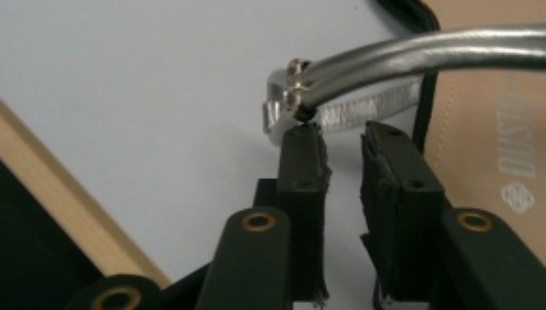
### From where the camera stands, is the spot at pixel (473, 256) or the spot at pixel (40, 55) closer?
The spot at pixel (473, 256).

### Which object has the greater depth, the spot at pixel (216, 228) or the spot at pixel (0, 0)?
The spot at pixel (0, 0), by depth.

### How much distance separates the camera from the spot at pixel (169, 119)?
Estimated at 0.176m.

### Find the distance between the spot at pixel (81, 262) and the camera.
Looks like 0.152m.

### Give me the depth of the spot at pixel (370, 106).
Roughly 0.148m from the viewpoint.

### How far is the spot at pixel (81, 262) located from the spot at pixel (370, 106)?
About 0.118m, straight-line.

